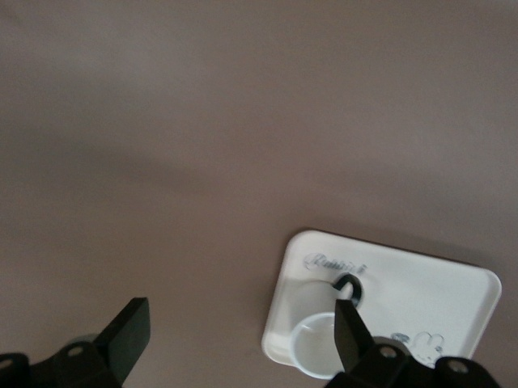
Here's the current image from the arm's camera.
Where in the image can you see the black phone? I can't see the black phone here.
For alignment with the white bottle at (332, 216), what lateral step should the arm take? I can't tell, because I don't see any white bottle.
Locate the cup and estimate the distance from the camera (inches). (316, 349), 16.1 inches
